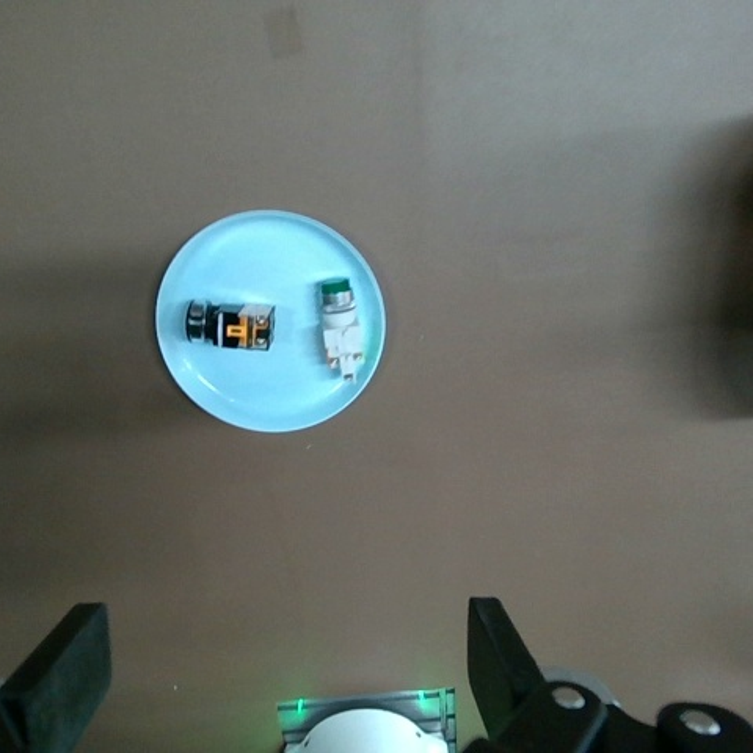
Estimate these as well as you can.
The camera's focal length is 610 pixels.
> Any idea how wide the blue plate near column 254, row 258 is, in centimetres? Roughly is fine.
19 centimetres
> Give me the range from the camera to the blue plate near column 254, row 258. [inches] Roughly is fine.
19 inches
